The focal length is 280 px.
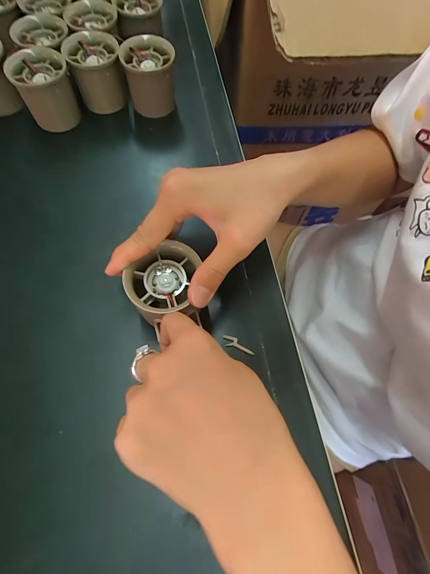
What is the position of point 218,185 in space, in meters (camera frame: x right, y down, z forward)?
(0.002, -0.064, 0.181)

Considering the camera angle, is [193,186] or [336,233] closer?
[193,186]

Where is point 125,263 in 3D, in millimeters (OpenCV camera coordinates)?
(-63, -16, 196)

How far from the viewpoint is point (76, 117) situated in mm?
313

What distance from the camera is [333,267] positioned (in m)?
0.375

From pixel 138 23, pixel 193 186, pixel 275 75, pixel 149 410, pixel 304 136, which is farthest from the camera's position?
pixel 304 136

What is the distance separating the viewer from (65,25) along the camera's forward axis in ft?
1.016

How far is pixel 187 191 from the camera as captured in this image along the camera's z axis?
0.575 feet

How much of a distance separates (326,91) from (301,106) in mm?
38

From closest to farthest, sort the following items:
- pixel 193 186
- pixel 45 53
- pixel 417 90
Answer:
1. pixel 193 186
2. pixel 417 90
3. pixel 45 53

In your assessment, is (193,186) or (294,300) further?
(294,300)

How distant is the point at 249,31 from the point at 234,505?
0.476m

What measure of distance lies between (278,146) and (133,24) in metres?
0.283

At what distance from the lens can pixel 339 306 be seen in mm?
332

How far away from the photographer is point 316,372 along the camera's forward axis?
1.167 ft

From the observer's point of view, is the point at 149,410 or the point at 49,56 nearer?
the point at 149,410

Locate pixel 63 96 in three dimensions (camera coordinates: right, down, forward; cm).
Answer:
(-15.4, -19.2, 29.0)

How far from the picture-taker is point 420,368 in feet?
0.695

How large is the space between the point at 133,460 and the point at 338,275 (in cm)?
31.6

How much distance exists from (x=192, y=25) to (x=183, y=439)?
26.87 inches

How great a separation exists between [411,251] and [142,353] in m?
0.205

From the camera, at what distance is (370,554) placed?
1.953 ft

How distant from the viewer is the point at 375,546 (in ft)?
1.902
